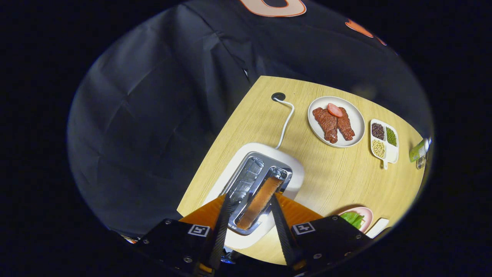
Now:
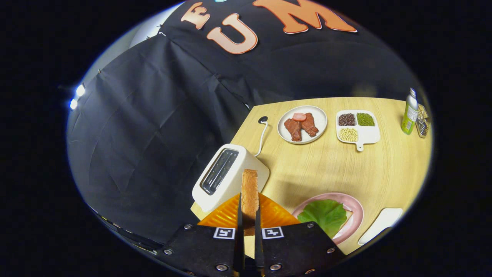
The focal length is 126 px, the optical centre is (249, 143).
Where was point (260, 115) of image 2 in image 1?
[272, 90]
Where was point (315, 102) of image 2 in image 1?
[346, 96]
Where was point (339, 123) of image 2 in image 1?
[372, 132]
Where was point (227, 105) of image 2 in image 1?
[222, 68]
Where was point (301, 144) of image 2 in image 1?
[335, 147]
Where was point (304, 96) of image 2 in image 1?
[323, 80]
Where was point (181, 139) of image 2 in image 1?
[156, 109]
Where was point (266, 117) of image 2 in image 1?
[282, 95]
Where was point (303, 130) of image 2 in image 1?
[338, 130]
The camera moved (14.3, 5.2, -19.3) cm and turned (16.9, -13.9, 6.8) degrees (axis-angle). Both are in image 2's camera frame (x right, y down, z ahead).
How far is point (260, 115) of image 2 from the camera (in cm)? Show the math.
Match in image 1: (272, 90)
Lens distortion: too large to triangulate
Depth by eye ≈ 72.8 cm
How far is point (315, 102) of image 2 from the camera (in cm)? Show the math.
Match in image 1: (346, 96)
Lens distortion: too large to triangulate
Depth by eye ≈ 53.4 cm
